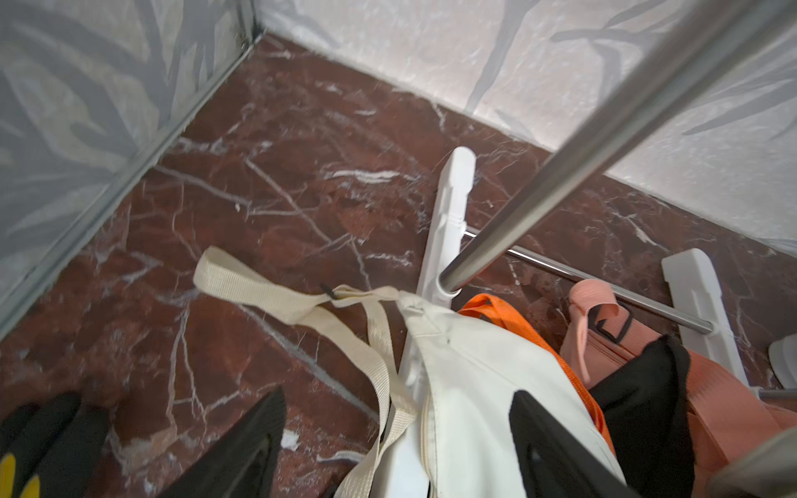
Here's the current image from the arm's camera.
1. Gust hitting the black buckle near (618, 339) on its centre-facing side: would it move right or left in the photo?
right
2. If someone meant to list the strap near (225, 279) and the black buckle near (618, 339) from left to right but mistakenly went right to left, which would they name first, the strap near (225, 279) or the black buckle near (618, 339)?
the black buckle
